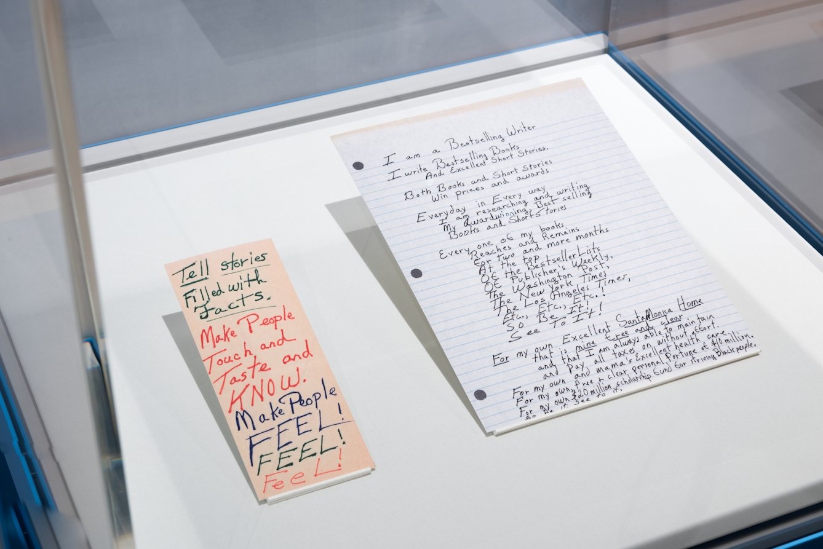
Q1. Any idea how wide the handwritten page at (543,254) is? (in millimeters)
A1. 217 mm

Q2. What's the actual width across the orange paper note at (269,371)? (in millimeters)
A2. 80 mm

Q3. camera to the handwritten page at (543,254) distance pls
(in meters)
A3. 0.911 m

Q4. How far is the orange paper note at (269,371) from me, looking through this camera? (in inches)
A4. 32.7 in

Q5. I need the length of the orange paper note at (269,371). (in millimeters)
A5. 186 mm

